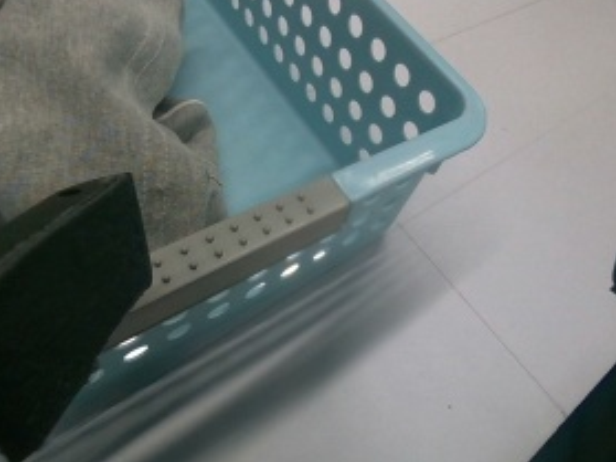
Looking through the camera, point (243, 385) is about 17.3cm away.
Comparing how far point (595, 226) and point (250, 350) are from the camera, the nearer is point (250, 350).
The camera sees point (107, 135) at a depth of 14.2cm.
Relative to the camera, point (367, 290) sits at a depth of 19.8cm.
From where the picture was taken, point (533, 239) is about 22.6cm away.
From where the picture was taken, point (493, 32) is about 31.1cm away.
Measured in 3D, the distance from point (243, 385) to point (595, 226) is 19.2cm.
